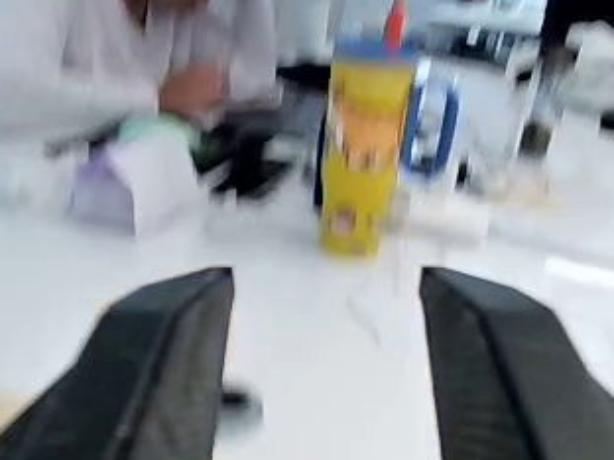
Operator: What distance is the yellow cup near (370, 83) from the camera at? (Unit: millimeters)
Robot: 553 millimeters
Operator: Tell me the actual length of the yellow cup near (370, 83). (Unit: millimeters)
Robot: 203 millimeters
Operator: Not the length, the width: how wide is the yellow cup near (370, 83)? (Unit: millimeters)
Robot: 73 millimeters
